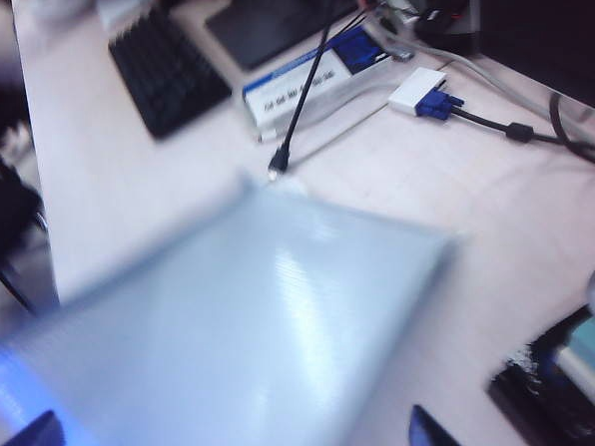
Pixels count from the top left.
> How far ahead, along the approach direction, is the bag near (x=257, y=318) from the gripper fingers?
around 26.9 centimetres
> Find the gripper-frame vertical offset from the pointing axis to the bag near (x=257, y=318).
21.4 centimetres down
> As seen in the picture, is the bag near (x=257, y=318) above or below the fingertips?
above
